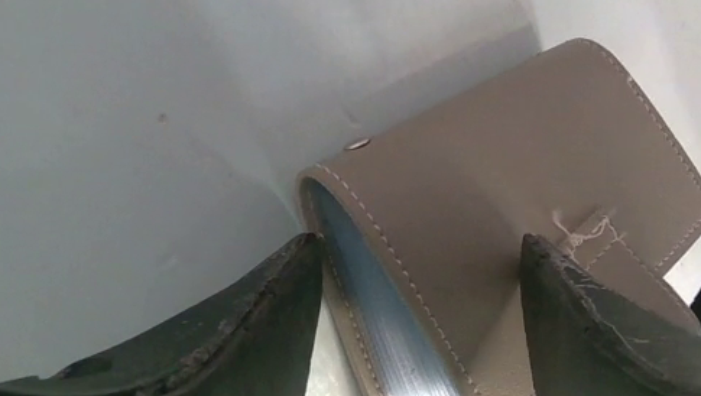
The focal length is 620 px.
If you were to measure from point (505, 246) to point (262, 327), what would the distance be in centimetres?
7.1

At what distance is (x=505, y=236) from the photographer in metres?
0.147

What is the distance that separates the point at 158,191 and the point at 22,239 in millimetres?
25

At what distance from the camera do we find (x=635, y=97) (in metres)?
0.175

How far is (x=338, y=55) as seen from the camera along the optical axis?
6.09 inches

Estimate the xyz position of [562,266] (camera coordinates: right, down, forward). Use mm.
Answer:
(40, 13, 113)

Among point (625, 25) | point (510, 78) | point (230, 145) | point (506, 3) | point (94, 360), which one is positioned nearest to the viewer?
point (94, 360)

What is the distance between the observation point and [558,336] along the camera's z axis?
9.7 cm

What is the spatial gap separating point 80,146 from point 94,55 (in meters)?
0.018

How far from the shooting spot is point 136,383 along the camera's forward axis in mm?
66

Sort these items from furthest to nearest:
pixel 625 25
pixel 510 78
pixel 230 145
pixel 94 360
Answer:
pixel 625 25, pixel 510 78, pixel 230 145, pixel 94 360

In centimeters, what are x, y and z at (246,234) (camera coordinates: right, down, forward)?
(-2.3, 0.8, 14.6)

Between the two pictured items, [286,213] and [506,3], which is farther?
[506,3]

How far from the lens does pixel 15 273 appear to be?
12.1 cm

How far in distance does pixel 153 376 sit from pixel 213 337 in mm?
17

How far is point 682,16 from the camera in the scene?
25.0 cm

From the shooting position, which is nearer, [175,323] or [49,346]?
[175,323]

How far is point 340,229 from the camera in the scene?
146 millimetres

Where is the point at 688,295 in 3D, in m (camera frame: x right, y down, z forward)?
(0.158, 0.046, 0.275)

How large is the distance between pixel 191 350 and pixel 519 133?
0.104m

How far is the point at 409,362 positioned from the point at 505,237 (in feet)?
0.122

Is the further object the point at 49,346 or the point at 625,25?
the point at 625,25

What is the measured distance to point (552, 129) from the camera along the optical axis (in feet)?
0.528
